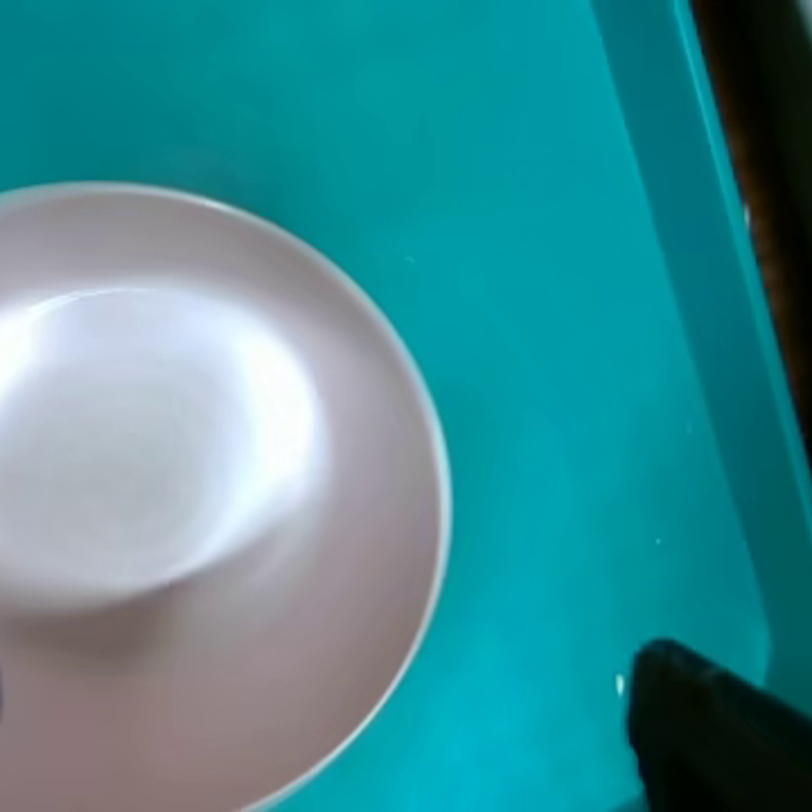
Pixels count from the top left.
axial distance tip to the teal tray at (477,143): 0.119 metres
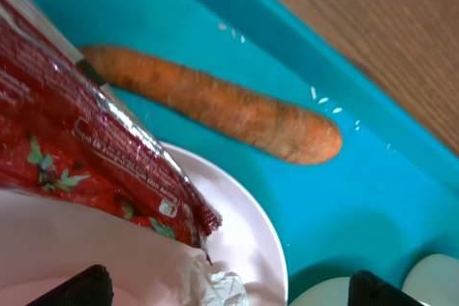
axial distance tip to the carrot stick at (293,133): 0.061 metres
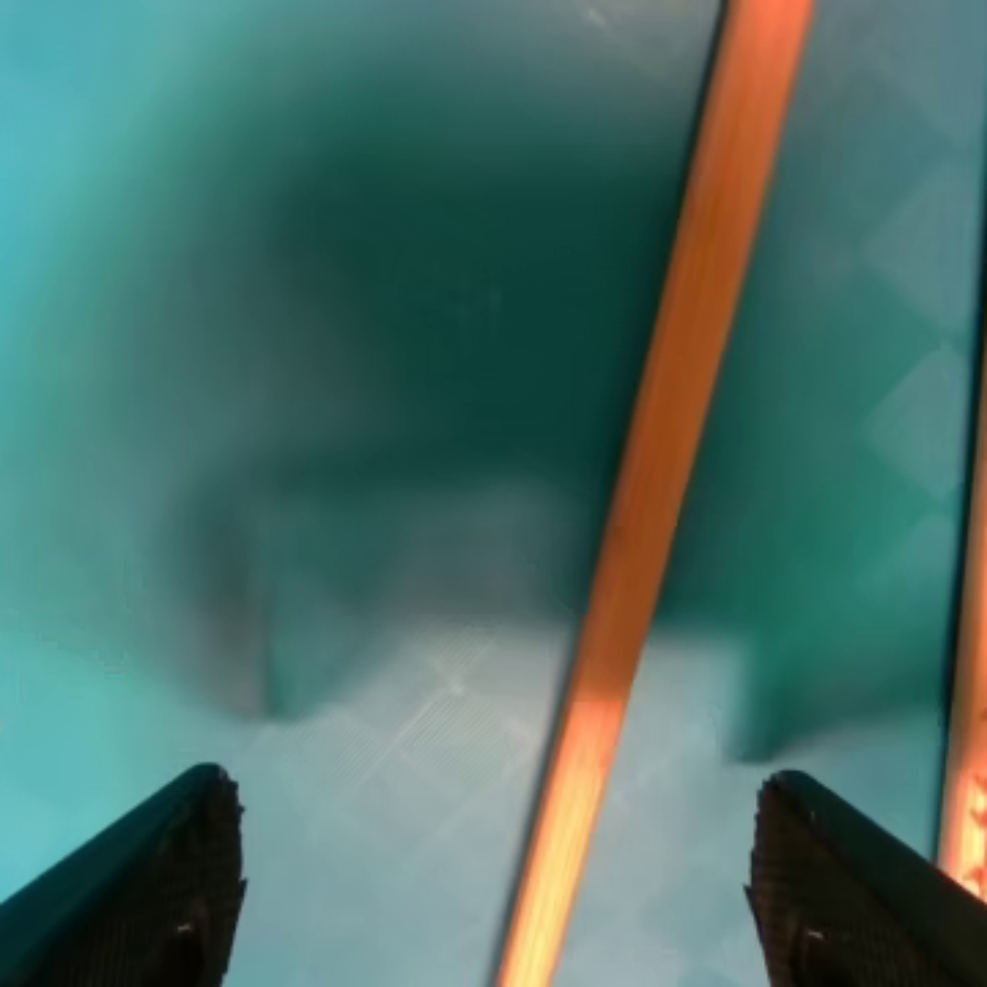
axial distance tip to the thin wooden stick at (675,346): 0.015 metres
